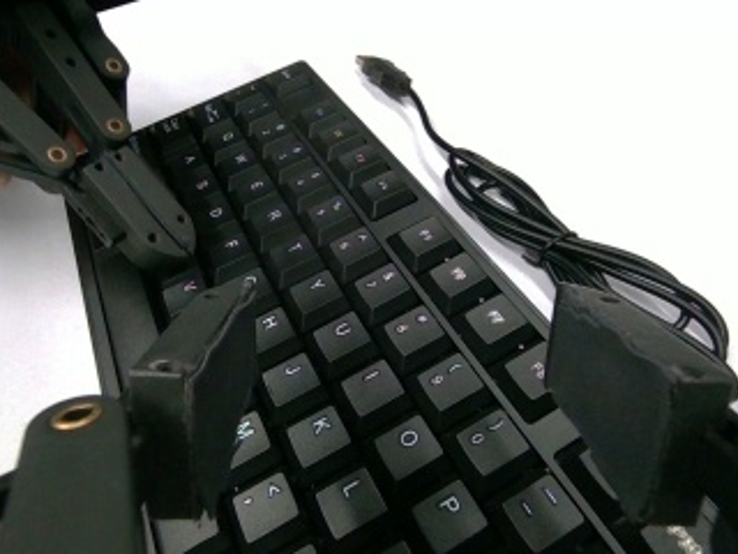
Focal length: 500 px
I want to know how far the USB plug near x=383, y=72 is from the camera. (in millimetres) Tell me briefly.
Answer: Approximately 251 mm.
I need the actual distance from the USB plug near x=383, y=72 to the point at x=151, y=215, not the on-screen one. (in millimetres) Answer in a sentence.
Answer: It comes to 144 mm.
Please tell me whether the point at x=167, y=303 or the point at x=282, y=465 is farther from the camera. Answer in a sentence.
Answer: The point at x=167, y=303, it's more distant.
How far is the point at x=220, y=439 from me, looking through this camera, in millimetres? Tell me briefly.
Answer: Maybe 73 mm.
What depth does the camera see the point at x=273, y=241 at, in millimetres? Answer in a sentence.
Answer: The point at x=273, y=241 sits about 178 mm away.
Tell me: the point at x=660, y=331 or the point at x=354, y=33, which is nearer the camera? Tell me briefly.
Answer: Going with the point at x=660, y=331.
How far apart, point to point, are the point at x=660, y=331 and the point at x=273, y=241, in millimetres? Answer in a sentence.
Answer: They're about 130 mm apart.
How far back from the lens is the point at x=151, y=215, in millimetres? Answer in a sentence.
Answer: I'd estimate 164 mm.
